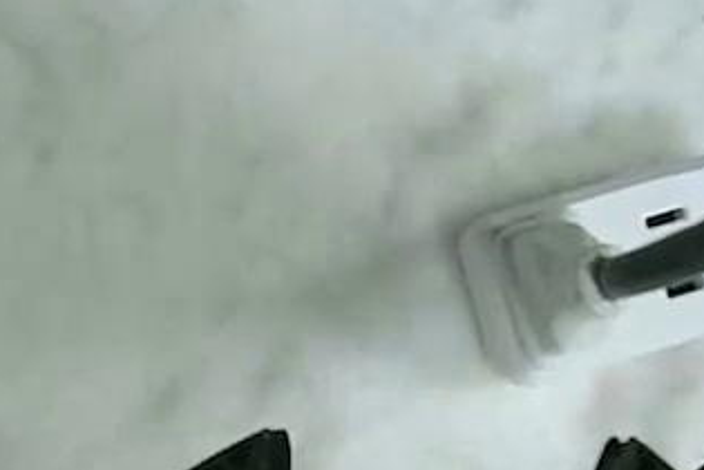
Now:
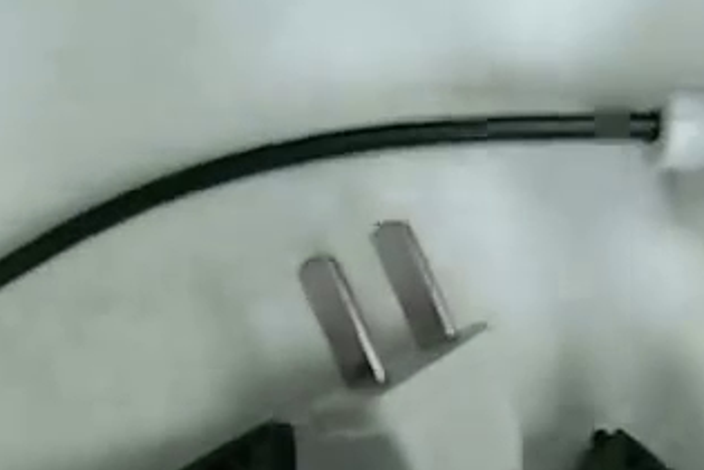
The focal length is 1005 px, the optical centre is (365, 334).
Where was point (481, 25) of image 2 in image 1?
out of view
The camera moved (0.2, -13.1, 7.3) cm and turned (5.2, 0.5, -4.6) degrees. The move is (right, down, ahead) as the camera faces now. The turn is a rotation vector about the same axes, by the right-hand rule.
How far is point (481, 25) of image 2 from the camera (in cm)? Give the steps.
Same point in image 1: out of view, so can't triangulate
Depth by eye ≈ 13.8 cm
